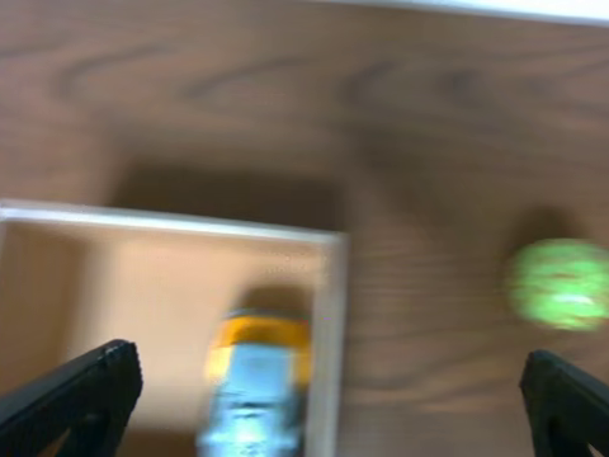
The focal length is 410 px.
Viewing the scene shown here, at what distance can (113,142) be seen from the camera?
34.1 centimetres

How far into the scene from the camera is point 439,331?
1.044ft

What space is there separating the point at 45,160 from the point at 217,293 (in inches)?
6.89

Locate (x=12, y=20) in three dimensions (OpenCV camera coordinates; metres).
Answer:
(-0.246, -0.175, 0.358)

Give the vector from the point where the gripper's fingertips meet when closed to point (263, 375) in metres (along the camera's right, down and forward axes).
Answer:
(-0.029, 0.052, 0.149)

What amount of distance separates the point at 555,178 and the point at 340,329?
8.97 inches

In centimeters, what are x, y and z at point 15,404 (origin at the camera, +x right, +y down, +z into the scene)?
(-4.7, 2.9, 7.0)

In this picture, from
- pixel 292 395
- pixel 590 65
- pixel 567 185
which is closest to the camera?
pixel 292 395

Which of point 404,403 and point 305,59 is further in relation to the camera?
point 305,59

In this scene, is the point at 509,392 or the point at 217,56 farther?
the point at 217,56

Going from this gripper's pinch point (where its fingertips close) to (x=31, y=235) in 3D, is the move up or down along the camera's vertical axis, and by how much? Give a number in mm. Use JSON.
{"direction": "up", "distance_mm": 30}

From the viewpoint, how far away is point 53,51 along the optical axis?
0.35 m

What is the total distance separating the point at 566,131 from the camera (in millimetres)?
354

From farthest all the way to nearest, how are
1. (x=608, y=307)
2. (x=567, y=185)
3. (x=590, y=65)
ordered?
(x=590, y=65) → (x=567, y=185) → (x=608, y=307)

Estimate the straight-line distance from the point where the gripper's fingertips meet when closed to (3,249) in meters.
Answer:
0.22

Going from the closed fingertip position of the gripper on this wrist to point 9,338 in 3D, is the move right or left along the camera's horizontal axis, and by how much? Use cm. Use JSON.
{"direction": "left", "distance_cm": 17.5}

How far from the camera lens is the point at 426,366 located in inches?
12.33

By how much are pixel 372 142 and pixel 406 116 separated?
4.0 cm

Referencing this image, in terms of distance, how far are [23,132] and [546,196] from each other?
0.44 m

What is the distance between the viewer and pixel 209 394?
305mm

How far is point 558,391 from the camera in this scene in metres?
0.08

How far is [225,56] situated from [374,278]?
228 mm

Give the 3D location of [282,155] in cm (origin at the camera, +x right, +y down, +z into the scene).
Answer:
(-1.8, -6.1, 34.3)

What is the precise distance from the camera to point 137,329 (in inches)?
12.27

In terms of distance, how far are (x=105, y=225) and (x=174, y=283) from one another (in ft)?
0.32

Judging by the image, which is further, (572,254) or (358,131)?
(358,131)

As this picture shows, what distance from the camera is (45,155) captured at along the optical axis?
337 mm
